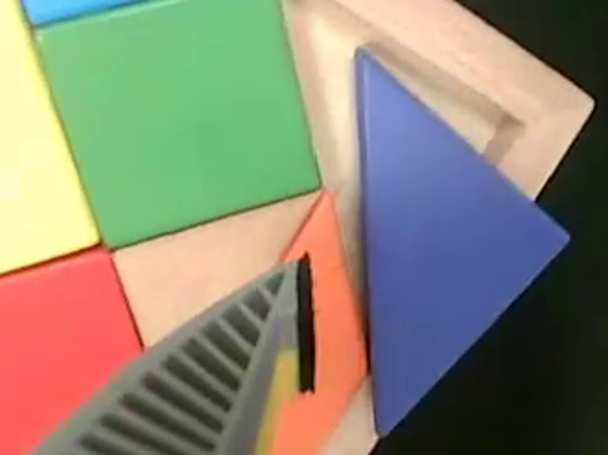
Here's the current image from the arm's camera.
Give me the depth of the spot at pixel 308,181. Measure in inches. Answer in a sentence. The depth of the spot at pixel 308,181 is 5.5 inches.
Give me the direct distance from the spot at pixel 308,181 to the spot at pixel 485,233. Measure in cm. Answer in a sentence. The actual distance between the spot at pixel 308,181 and the spot at pixel 485,233 is close to 3.3 centimetres.
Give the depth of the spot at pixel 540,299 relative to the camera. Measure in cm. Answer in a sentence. In camera coordinates, the spot at pixel 540,299 has a depth of 16.0 centimetres.
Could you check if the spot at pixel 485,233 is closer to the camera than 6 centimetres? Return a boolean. false
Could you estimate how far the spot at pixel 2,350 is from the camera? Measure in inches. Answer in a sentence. Looking through the camera, the spot at pixel 2,350 is about 5.5 inches away.
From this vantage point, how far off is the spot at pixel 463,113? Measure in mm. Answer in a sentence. The camera sees the spot at pixel 463,113 at a depth of 143 millimetres.
